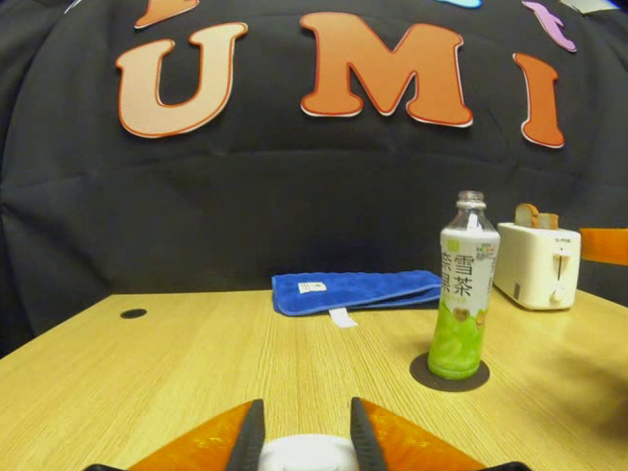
Q: nearer the camera? the folded blue towel at <356, 291> or the wooden table at <168, 357>
A: the folded blue towel B: the wooden table
A: B
Q: At what distance from the camera does the dark round coaster at <423, 374> appear?
A: 48.2 centimetres B: 74.1 centimetres C: 113.9 centimetres D: 31.3 centimetres
A: D
Q: Tell me the distance from the viewpoint to pixel <264, 164>.
A: 61.4 centimetres B: 129.5 centimetres
A: A
Q: At what distance from the camera does pixel <115, 217> appear?
A: 99.6 centimetres B: 60.5 centimetres
A: B
Q: distance pixel <76, 121> and the wooden table at <168, 357>
A: 17.0 centimetres B: 33.5 centimetres C: 66.1 centimetres
A: C
Q: Tell me the distance from the viewpoint to pixel <483, 446>.
A: 74.9 centimetres B: 17.1 centimetres C: 8.1 centimetres D: 35.7 centimetres
A: B
Q: At what distance from the camera does pixel <413, 246> appear?
A: 45.9 centimetres B: 31.9 centimetres C: 65.8 centimetres D: 22.3 centimetres
A: C
